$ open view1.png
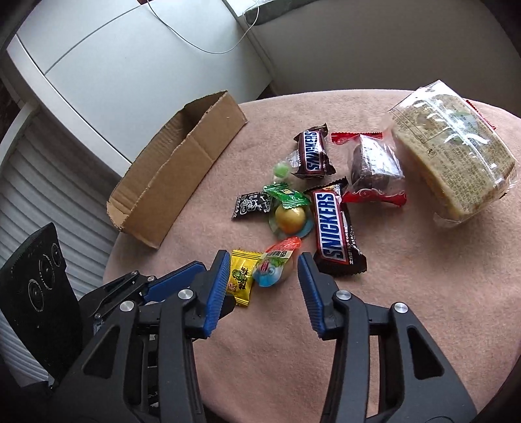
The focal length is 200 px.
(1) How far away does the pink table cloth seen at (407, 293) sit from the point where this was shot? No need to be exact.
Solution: About 10 centimeters from the camera.
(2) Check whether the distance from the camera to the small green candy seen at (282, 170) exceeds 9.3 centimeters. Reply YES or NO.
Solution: YES
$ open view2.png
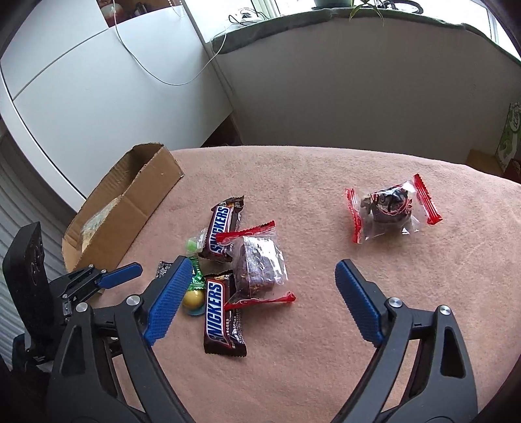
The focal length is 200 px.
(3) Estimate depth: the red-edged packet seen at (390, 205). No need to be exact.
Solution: Its depth is about 14 centimeters.
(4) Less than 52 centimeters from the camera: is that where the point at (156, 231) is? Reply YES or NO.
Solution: YES
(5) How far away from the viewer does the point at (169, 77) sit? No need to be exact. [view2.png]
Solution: Estimated at 47 centimeters.
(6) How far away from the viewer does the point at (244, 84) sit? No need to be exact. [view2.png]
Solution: Around 64 centimeters.
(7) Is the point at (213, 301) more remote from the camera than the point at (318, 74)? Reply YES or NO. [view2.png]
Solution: NO
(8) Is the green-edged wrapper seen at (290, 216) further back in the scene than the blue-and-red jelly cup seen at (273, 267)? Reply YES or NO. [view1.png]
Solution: YES
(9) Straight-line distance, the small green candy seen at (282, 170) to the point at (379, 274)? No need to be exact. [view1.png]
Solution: Somewhere around 13 centimeters.
